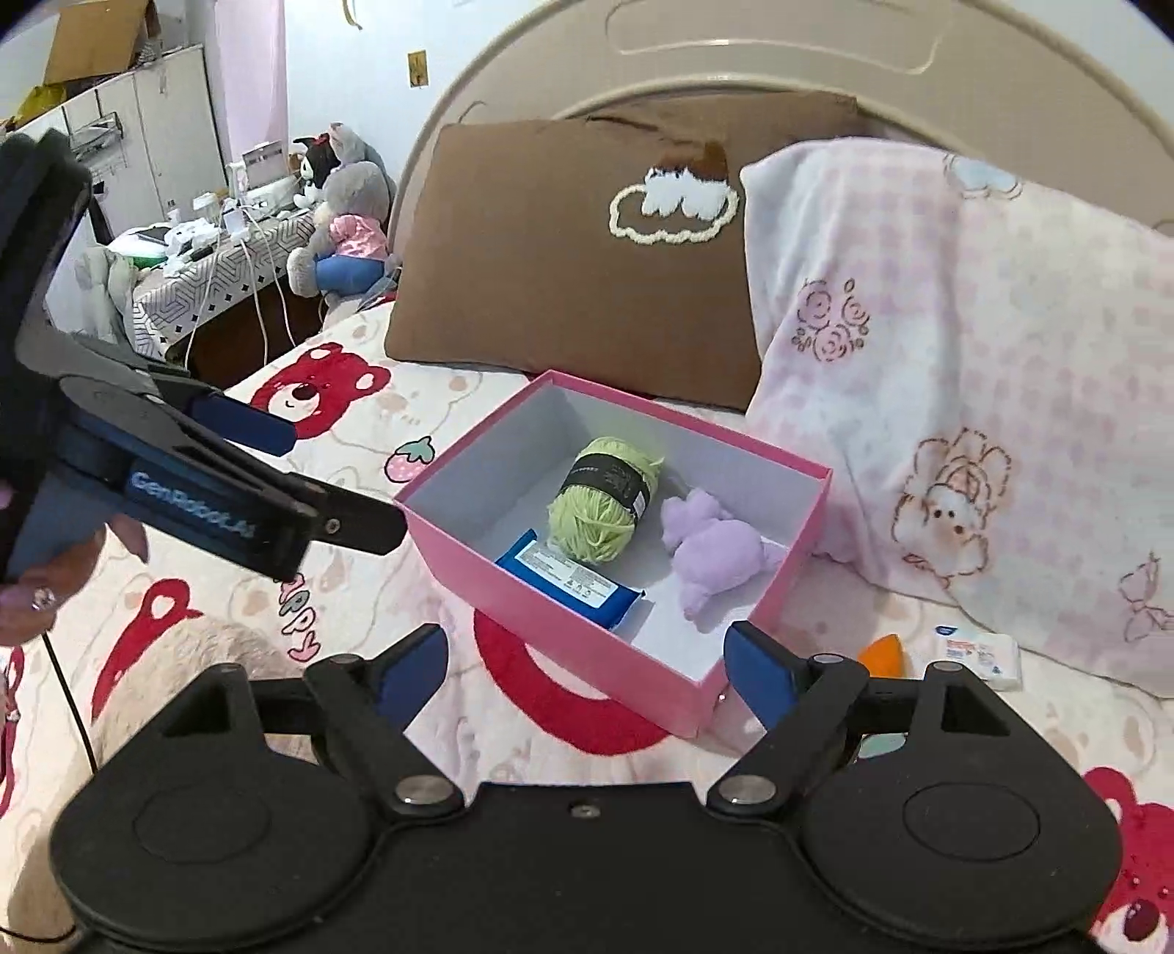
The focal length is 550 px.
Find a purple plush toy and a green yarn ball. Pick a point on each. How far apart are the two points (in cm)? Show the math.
Purple plush toy: pixel (715, 547), depth ≈ 42.5 cm
Green yarn ball: pixel (604, 500), depth ≈ 43.4 cm
Gap across the image ≈ 9.5 cm
Depth gap = 43.4 − 42.5 = 0.9 cm
Straight-line distance = √(gap across the image² + depth gap²) = √(9.5² + 0.9²) = 9.5 cm
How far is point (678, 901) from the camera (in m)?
0.046
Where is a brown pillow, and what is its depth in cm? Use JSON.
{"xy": [587, 249], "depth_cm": 55.3}
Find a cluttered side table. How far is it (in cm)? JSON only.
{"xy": [205, 271], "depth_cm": 93.1}
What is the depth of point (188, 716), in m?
0.074
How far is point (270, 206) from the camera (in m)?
1.108
